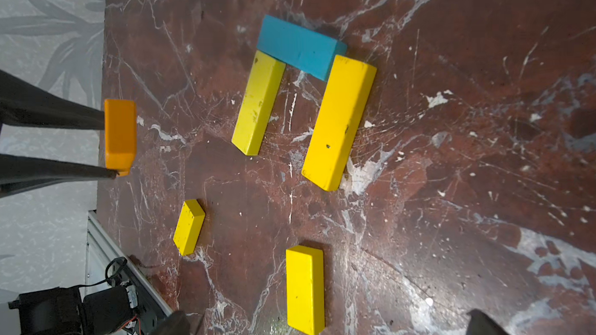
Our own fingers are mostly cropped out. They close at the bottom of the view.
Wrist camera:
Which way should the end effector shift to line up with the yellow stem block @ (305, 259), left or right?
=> Left.
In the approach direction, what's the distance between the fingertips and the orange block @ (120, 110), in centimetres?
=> Around 8.7cm.
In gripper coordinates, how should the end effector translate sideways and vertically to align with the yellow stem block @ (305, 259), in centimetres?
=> Left: 1.8cm, then down: 8.4cm.
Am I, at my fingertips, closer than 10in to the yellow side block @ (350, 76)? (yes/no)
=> Yes.
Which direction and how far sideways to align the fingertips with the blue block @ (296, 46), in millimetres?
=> Left: 25mm.
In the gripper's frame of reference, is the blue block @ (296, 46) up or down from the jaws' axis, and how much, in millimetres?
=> Up: 60mm.
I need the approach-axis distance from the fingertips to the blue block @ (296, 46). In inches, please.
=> Around 7.3in.
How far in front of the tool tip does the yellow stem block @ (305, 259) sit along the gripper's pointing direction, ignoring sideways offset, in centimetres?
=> Around 11.2cm.
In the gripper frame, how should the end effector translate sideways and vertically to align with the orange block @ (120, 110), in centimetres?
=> Left: 11.2cm, then up: 4.0cm.
